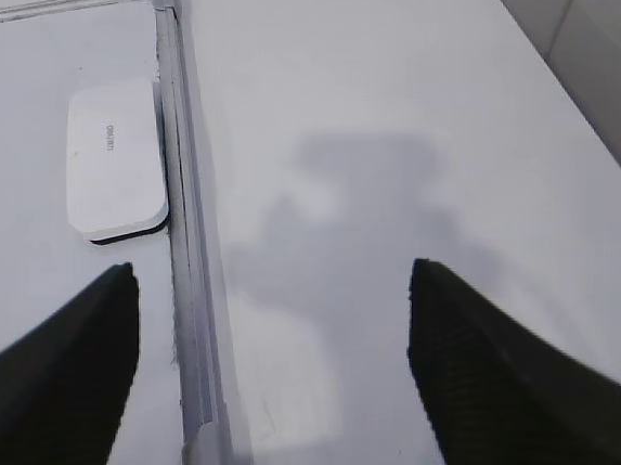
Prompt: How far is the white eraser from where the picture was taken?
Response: 35.0 centimeters

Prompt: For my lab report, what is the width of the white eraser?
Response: 6.5 centimeters

